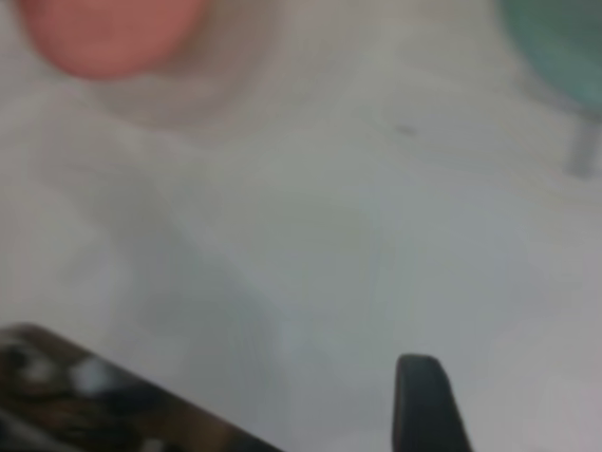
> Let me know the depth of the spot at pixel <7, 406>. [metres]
0.516 m
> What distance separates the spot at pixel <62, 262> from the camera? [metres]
0.549 m
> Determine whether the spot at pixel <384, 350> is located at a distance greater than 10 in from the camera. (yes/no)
Yes
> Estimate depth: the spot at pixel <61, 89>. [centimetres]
62.1 cm
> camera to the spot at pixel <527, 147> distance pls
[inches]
17.5 in
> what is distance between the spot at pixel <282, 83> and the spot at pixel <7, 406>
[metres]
0.345 m
